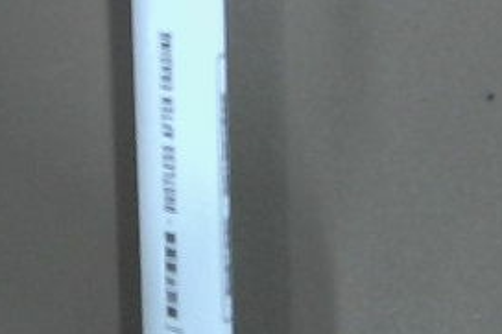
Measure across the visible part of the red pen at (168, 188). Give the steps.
Actual span ≈ 1.6 cm
Opposite edges: (135, 189), (229, 187)
Apparent span = sqrt((229 - 135)^2 + (189 - 187)^2) = 94 px
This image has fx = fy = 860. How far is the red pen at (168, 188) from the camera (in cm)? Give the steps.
Depth = focal length * actual span / apparent span = 860 * 1.6 / 94 = 14.6 cm
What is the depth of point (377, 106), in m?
0.156
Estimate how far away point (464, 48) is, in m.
0.156
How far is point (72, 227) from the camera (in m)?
0.155
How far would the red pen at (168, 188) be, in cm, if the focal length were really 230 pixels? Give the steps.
Depth = focal length * actual span / apparent span = 230 * 1.6 / 94 = 3.9 cm
